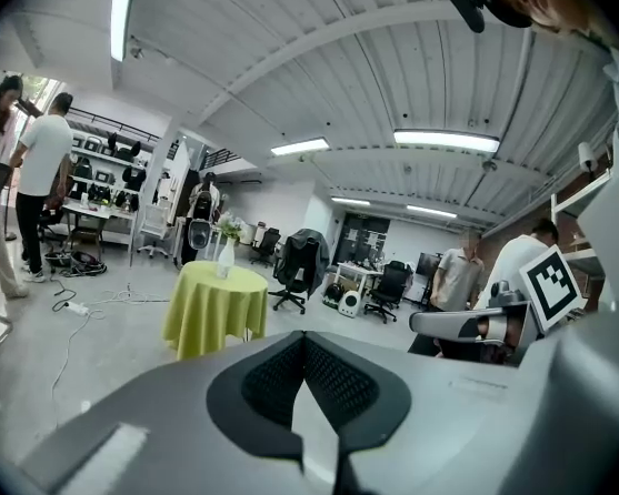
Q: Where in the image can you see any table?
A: (216, 306)
